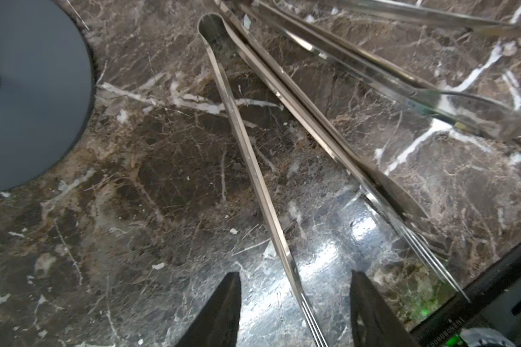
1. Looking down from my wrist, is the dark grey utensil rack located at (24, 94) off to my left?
yes
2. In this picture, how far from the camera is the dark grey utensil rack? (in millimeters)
159 mm
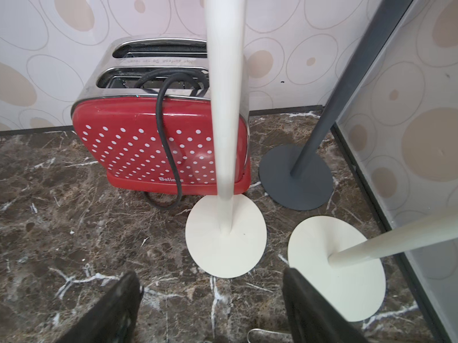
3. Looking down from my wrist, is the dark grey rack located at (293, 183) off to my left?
no
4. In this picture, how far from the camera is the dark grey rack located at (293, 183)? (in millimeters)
368 mm
